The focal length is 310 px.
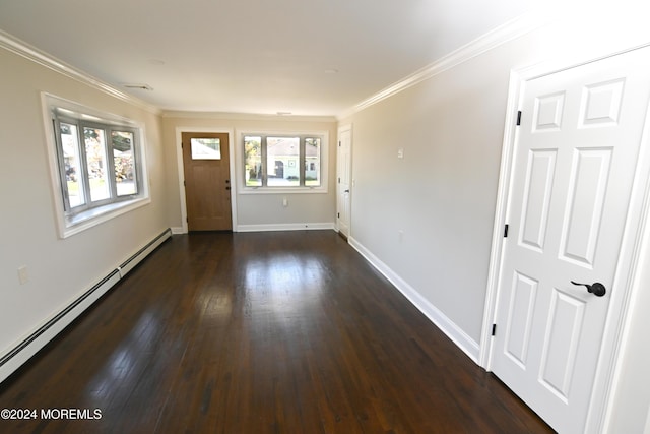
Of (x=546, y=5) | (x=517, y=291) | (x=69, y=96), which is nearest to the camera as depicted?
(x=546, y=5)

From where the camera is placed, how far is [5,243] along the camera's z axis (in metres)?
2.24

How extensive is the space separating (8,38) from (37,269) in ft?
5.71

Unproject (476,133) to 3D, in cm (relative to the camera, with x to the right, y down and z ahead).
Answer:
(114, -63, 234)

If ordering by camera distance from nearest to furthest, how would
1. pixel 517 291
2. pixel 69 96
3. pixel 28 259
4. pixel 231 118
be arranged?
pixel 517 291 → pixel 28 259 → pixel 69 96 → pixel 231 118

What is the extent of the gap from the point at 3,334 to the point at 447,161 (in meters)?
3.60

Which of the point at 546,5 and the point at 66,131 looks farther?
the point at 66,131

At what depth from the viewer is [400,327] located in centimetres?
289

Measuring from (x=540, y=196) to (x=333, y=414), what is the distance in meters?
1.80

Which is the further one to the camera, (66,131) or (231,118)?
(231,118)

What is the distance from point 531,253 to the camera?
1.92 meters

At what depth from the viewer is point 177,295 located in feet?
11.6

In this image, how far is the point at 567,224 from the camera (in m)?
1.69

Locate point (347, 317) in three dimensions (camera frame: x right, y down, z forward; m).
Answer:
(0.22, 0.98, 3.05)

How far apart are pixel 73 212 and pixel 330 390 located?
3207 millimetres

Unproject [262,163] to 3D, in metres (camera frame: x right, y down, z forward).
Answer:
(-1.30, -1.12, 6.48)

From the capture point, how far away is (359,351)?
99.4 inches

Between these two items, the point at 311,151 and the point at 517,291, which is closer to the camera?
the point at 517,291

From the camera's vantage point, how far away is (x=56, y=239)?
2.80 metres

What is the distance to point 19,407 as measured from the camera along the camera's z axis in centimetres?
193

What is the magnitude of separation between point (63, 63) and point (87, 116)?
0.75 metres

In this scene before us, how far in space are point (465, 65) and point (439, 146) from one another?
26.5 inches

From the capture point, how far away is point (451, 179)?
8.77 feet
